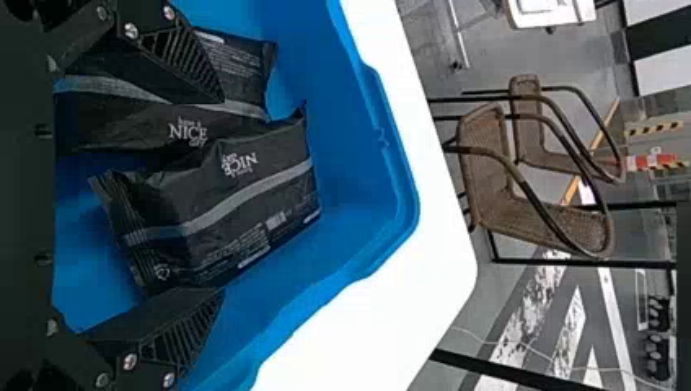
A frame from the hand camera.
Versus the black package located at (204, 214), is the blue bin located at (334, 254) further right or further left in the image?
=> Right
Does the black package span more than 4.8 centimeters in width? Reply YES or NO.
=> YES
